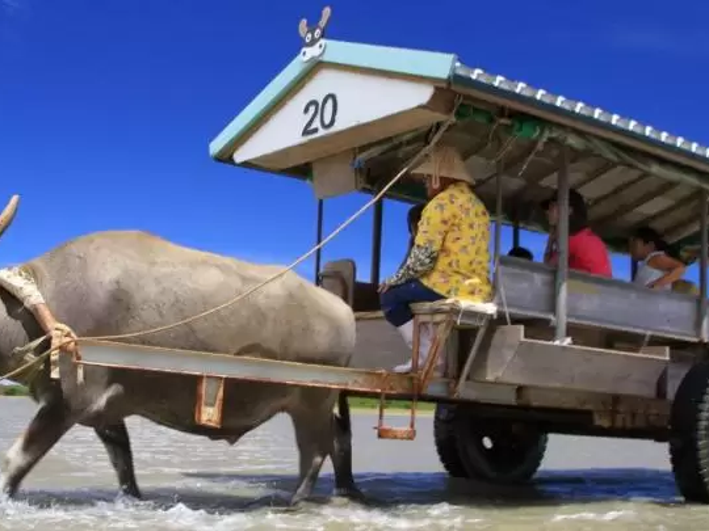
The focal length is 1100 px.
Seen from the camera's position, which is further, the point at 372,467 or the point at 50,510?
the point at 372,467

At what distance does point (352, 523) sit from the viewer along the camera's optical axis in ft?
19.5

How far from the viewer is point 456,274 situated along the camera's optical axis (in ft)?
21.6

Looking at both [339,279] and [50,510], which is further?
[339,279]

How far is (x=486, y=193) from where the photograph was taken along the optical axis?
913 centimetres

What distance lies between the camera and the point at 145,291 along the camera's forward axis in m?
5.81

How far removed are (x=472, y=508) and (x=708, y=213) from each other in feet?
11.9

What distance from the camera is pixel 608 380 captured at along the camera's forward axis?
7.53m

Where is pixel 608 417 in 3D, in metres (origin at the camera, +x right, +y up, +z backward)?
(1.79, -1.08, -7.96)

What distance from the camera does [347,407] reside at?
736 centimetres

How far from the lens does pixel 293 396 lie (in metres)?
6.31

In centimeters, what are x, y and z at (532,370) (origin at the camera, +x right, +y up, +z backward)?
(108, -64, -682)

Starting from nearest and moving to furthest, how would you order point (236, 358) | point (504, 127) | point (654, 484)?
1. point (236, 358)
2. point (504, 127)
3. point (654, 484)

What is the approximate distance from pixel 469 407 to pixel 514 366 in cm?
168

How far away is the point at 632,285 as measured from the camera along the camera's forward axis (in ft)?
25.1

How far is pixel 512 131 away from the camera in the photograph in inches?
265

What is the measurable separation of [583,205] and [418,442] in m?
10.0

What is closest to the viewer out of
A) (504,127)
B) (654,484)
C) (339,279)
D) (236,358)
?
(236,358)

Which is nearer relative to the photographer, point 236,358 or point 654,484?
point 236,358

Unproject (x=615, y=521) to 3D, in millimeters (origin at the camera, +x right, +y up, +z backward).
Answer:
(1569, -1548, -6819)

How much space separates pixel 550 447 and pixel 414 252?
11.4 meters

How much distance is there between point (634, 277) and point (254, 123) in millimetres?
3516

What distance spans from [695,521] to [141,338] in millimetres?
3576
